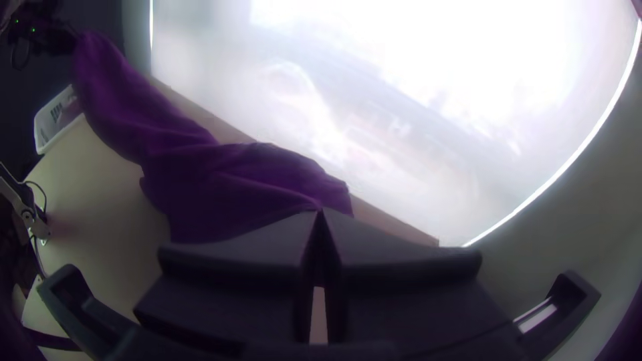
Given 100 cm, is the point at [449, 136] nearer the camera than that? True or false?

true

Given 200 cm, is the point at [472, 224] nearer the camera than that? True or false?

true

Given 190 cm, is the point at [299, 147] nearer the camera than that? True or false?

true

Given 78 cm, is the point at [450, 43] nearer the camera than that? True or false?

true

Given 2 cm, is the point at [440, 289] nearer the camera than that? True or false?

false

